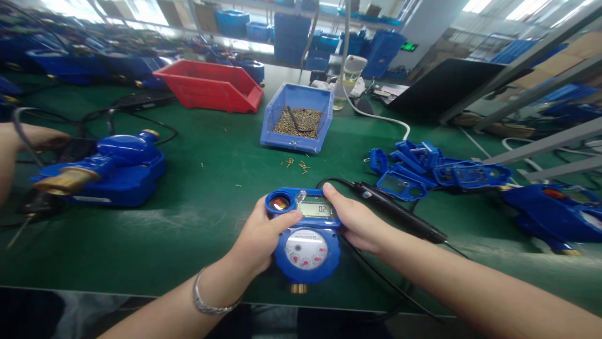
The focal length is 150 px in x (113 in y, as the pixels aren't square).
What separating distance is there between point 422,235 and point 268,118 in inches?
18.23

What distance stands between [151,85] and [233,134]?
15.58 inches

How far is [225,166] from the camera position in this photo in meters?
0.370

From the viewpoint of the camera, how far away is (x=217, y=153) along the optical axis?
15.62 inches

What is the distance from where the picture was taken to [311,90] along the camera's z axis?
1.511 feet

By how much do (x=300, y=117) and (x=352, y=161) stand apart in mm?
251

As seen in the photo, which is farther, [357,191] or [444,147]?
[444,147]

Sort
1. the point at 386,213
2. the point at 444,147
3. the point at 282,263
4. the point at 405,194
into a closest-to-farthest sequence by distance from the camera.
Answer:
1. the point at 282,263
2. the point at 386,213
3. the point at 405,194
4. the point at 444,147

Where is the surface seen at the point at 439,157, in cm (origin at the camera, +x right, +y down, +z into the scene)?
(41.9, -4.7, 42.9)

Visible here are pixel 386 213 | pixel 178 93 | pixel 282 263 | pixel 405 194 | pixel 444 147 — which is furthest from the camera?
pixel 444 147

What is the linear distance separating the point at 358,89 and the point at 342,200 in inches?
30.95

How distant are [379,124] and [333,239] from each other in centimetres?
60.4

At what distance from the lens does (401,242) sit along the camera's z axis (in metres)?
0.154

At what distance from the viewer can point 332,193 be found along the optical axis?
0.207 meters

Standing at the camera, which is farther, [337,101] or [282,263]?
[337,101]

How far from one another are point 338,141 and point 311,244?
0.403 metres

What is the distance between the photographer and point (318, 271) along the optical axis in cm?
17.6

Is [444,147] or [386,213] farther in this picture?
[444,147]

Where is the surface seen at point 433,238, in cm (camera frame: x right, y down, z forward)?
(26.1, 17.2, 28.0)

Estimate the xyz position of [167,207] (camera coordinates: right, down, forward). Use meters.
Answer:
(-0.245, 0.097, 0.289)

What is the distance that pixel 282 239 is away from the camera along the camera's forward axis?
189mm

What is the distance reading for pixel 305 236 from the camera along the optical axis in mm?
204

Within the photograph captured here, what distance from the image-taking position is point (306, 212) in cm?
21.3
